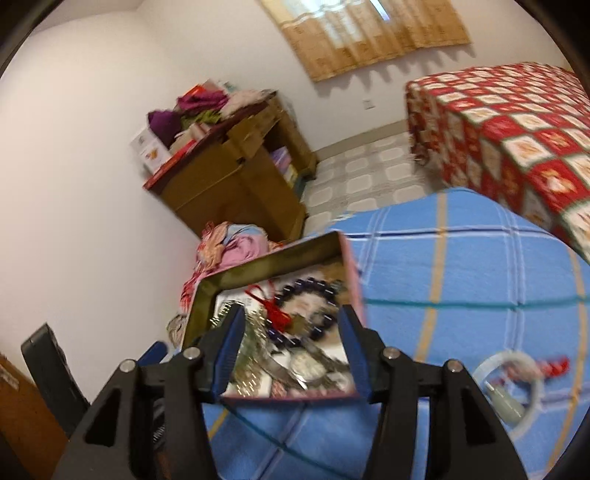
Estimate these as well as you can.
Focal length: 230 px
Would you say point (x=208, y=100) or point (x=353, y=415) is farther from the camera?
point (x=208, y=100)
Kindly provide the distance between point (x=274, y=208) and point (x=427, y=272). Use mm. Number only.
1039
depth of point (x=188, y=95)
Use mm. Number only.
1132
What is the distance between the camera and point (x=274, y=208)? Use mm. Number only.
1167
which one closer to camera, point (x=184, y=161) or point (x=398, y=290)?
point (x=398, y=290)
